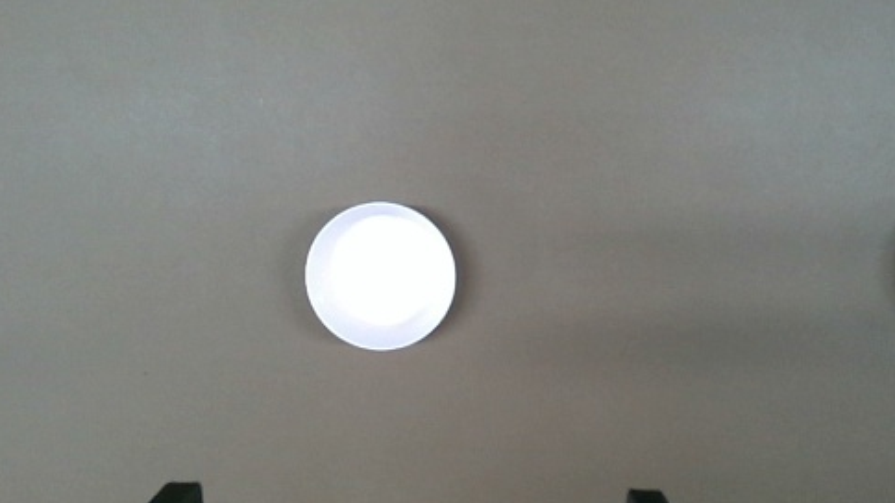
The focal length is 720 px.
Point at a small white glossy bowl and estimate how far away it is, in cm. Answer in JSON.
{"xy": [378, 259], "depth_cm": 61.1}
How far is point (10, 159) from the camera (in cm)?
60.3
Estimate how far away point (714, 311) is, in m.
0.621
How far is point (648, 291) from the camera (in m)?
0.619
